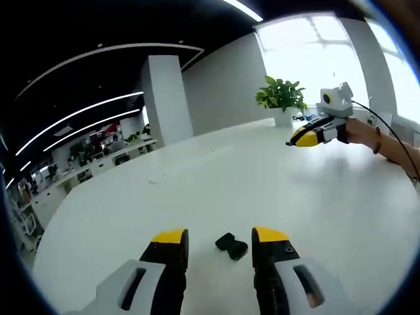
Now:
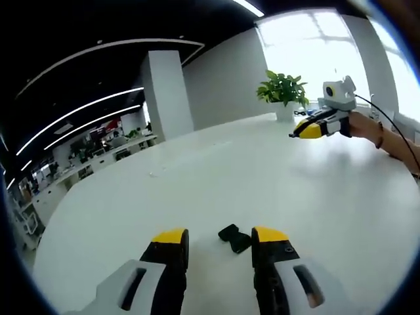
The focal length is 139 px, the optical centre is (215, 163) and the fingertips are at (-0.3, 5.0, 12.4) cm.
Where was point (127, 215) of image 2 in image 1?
[127, 220]
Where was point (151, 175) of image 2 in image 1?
[150, 181]
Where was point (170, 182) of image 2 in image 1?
[168, 189]
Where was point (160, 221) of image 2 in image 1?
[159, 226]
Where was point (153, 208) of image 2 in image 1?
[152, 214]
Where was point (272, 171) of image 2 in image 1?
[269, 178]
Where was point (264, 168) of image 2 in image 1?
[261, 176]
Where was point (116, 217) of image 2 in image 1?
[116, 222]
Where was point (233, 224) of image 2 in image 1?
[229, 233]
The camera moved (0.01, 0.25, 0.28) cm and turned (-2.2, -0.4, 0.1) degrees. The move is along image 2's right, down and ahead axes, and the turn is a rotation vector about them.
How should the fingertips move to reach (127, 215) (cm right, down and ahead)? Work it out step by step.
Same point in image 1: (127, 220)
Lens distortion: too large to triangulate
Depth by eye ≈ 16.9 cm
Right of the camera ≈ -13.4 cm
Down from the camera ≈ 7.9 cm
Offset = (right, down, depth) − fingertips = (-13.4, 7.9, 16.9) − (-0.3, 5.0, 12.4) = (-13.1, 2.9, 4.5) cm
Would the fingertips close on that exact spot? no
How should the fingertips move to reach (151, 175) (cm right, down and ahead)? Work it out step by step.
Same point in image 1: (150, 181)
Lens distortion: small
With the camera's turn undone = (150, 181) rotated by (2.2, 0.4, -0.1) degrees = (151, 176)
Disparity in y = 176 − 175 = 1 px, too small to triangulate
Depth by eye ≈ 30.9 cm
Right of the camera ≈ -15.5 cm
Down from the camera ≈ 2.8 cm
Offset = (right, down, depth) − fingertips = (-15.5, 2.8, 30.9) − (-0.3, 5.0, 12.4) = (-15.2, -2.2, 18.5) cm
Would the fingertips close on that exact spot? no
